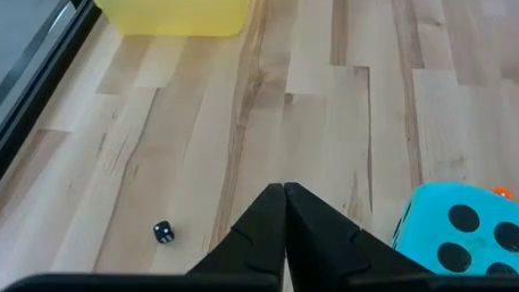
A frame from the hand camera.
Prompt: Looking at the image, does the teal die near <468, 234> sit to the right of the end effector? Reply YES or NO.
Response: YES

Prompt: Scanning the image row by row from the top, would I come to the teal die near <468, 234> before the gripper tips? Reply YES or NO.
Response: NO

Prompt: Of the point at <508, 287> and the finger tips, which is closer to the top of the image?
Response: the finger tips

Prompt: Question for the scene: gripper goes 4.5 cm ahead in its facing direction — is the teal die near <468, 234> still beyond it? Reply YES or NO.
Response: YES

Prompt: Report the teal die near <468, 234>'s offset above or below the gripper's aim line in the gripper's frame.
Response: down by 7.2 cm

